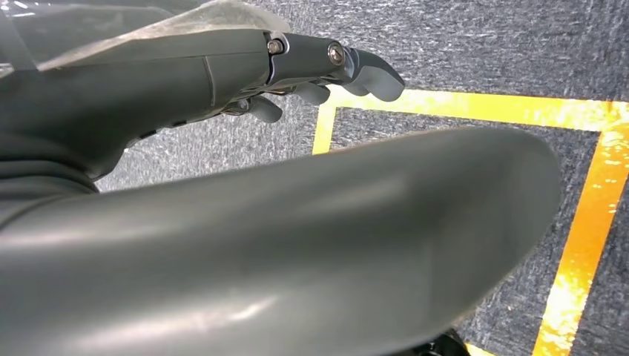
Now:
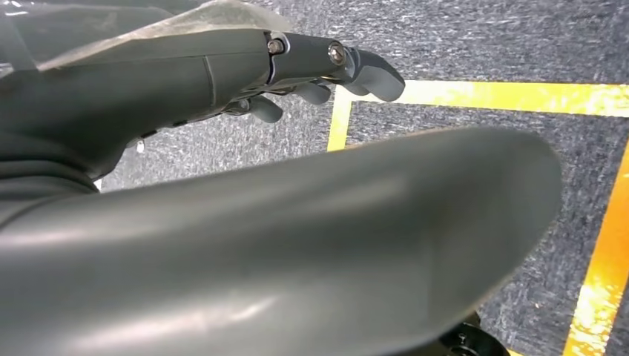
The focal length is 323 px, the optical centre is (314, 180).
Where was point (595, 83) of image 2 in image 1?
[565, 98]
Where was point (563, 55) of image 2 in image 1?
[536, 70]
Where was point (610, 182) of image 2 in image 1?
[577, 191]
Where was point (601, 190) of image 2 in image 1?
[569, 199]
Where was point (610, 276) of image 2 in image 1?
[577, 280]
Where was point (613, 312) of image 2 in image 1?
[578, 314]
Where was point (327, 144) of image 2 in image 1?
[312, 149]
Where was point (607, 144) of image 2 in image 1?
[575, 156]
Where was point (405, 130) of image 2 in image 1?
[387, 136]
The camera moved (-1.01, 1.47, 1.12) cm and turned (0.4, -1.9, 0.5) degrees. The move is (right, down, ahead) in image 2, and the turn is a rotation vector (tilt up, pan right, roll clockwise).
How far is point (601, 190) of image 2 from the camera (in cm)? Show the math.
Match in image 1: (569, 199)
Lens distortion: small
With the camera's turn undone = (569, 199) rotated by (-0.4, 1.9, -0.5) degrees = (587, 199)
Parallax in x = 587 − 601 = -14 px
Pixels from centre = 587 − 314 = 273 px
Depth = (focal length × move right − pixels from centre × move ahead) / parallax = (323 × (-1.01) − 273 × 1.12) / (-14) = (-326.23 − 305.76) / (-14) = -631.99 / (-14) = 45.1 cm
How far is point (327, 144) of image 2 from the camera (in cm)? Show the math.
Match in image 1: (312, 149)
Lens distortion: small
With the camera's turn undone = (312, 149) rotated by (-0.4, 1.9, -0.5) degrees = (322, 151)
Parallax in y = 151 − 144 = 7 px, too small to triangulate
Depth by eye ≈ 72.0 cm
